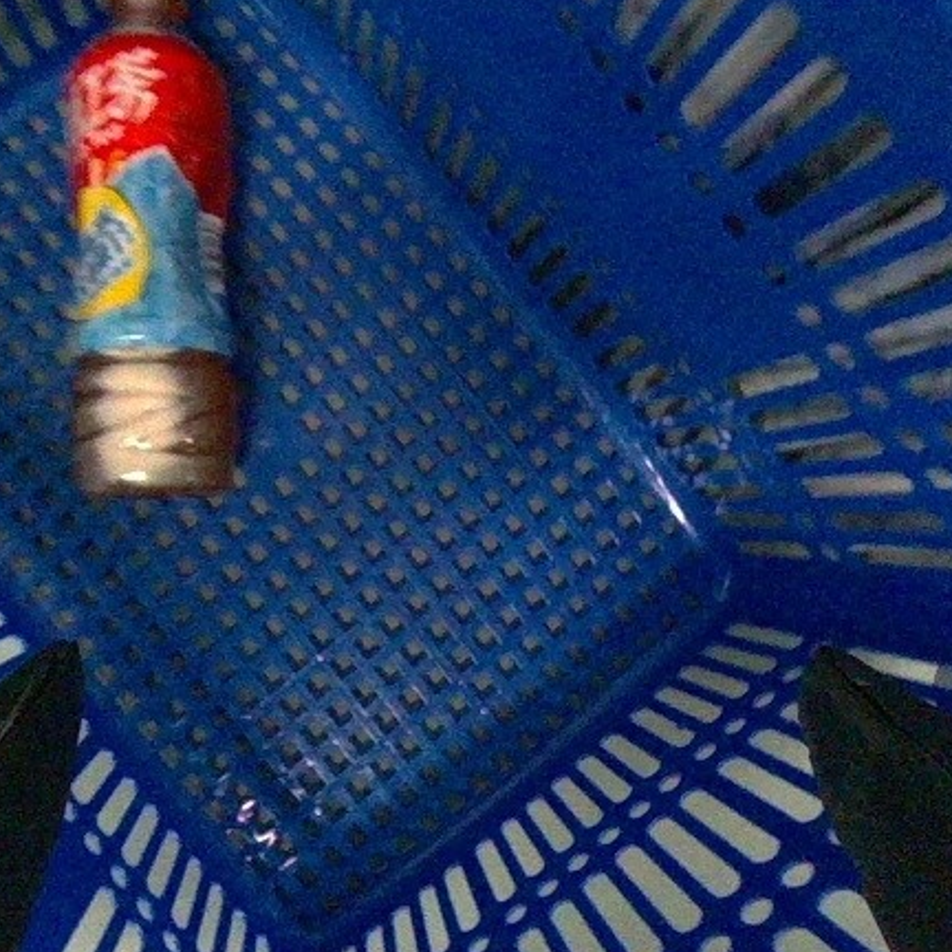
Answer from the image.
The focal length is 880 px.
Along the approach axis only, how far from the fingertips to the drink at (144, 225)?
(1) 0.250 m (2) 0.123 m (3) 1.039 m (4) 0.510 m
(1)

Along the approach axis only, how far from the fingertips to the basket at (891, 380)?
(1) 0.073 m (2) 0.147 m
(2)

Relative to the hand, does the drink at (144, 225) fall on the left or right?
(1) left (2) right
(1)

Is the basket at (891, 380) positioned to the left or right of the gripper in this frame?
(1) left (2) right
(2)

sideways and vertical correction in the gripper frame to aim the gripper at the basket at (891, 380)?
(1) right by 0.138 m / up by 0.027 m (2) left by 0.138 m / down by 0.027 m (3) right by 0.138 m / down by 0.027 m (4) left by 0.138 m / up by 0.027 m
(3)

